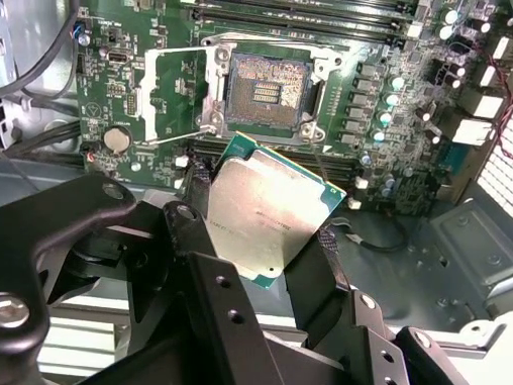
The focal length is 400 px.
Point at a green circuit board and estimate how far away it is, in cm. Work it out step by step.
Position in the image: (327, 81)
Edge pixels: (80, 107), (452, 107)
Size in pixels = 452 - 80 = 372 px
Physical size ~ 28.6 cm
Distance from the camera = focal length * physical size / size in pixels = 400 * 28.6 / 372 = 30.8 cm
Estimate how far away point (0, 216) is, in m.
0.082
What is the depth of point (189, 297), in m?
0.086
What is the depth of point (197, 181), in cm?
13.5
